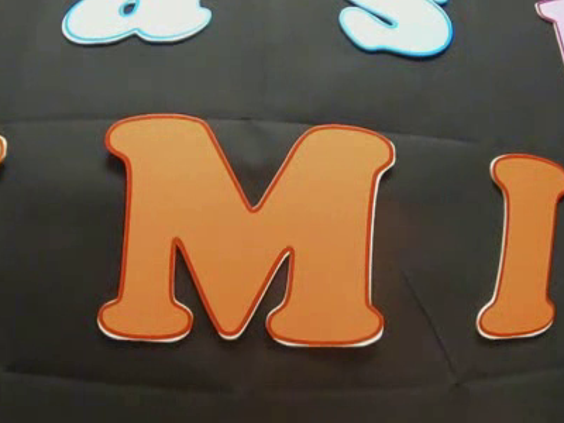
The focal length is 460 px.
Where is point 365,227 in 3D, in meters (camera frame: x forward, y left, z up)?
(0.567, -0.107, -0.022)

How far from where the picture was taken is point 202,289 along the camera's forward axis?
1.761 feet

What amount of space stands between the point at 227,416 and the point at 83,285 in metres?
0.279

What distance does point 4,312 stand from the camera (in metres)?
0.516

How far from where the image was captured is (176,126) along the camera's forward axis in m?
0.557

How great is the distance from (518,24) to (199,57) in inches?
21.96

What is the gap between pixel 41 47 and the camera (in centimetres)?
56.2

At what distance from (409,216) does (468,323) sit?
19.1 cm

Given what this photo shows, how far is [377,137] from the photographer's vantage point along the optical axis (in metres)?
0.581

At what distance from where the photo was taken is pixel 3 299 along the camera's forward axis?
517 mm

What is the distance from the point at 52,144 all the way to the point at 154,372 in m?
0.373

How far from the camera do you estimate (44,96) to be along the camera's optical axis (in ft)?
1.807

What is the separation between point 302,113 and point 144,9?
295mm

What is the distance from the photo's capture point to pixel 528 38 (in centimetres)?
66.3

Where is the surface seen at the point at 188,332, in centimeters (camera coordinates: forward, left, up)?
(53.6, 11.7, -17.0)

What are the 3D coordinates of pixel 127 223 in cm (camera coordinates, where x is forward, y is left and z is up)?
(53.8, 19.1, -1.4)

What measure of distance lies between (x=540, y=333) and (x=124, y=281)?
0.616 metres

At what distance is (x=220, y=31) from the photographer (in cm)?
59.0
